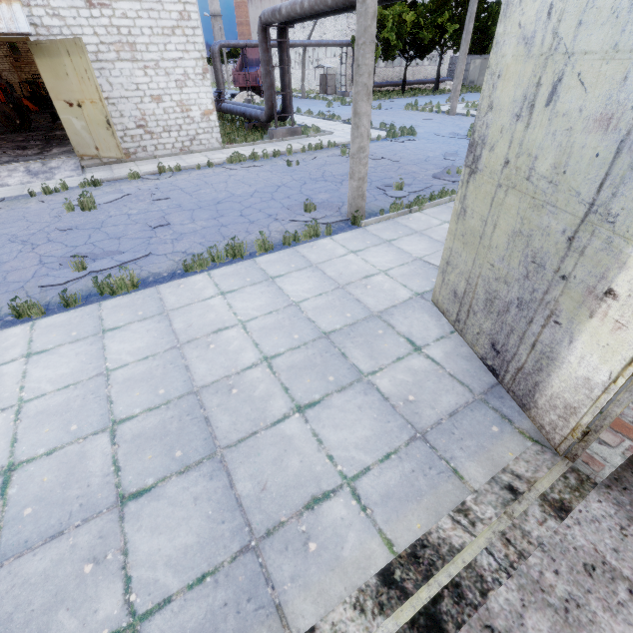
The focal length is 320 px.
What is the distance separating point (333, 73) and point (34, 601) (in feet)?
170

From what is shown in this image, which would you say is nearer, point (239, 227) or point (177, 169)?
point (239, 227)

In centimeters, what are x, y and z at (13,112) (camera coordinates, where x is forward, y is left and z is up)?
(1956, 1864, 1257)

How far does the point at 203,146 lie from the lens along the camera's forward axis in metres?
16.3

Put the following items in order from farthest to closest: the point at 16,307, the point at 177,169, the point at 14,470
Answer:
the point at 177,169 → the point at 16,307 → the point at 14,470

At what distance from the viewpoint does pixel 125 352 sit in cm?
478

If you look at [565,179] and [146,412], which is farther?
[146,412]

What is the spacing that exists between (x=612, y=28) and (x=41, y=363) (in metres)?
7.12

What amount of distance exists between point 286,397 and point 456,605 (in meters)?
2.47

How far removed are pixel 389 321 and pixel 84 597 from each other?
458 centimetres

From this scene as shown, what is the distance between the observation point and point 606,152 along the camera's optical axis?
96.3 inches

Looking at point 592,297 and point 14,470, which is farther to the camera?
point 14,470

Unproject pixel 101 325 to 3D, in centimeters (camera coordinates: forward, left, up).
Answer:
(530, 357, -16)

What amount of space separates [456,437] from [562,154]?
294 centimetres

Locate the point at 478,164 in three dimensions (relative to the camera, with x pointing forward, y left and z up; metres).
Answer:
(3.83, -1.95, 1.83)

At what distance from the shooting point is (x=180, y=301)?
5.81 metres

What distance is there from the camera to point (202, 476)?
3309 millimetres

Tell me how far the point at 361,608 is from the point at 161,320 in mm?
4678

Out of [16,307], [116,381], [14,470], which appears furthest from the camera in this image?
[16,307]

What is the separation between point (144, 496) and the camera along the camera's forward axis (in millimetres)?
3167

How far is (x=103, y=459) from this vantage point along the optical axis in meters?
3.48

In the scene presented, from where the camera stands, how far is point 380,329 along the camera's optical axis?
16.6 feet

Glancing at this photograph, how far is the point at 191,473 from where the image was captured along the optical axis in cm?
334
